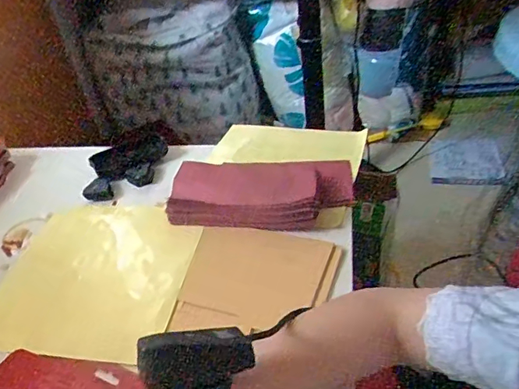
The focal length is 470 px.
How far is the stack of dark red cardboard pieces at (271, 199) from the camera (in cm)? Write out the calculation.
Endpoints: (168, 198), (353, 197)
Real size ≈ 24.0 cm
Apparent size = √((353 - 168)² + (198 - 197)²) = 185 px
Depth = focal length × real size / apparent size = 470 × 24.0 / 185 = 61.0 cm
